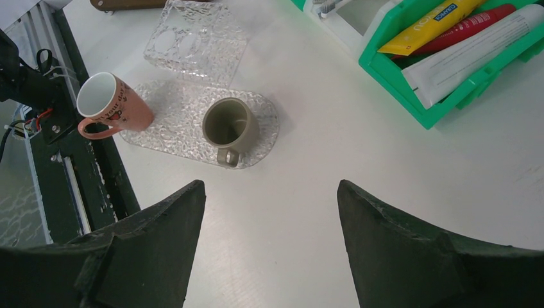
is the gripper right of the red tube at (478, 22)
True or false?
False.

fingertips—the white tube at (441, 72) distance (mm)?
About 245 millimetres straight-line.

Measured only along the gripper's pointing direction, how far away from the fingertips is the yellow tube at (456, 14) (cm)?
Something like 23.6 centimetres.

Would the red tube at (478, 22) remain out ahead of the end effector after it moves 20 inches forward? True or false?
False.

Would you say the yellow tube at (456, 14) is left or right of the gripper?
From what I can see, right.

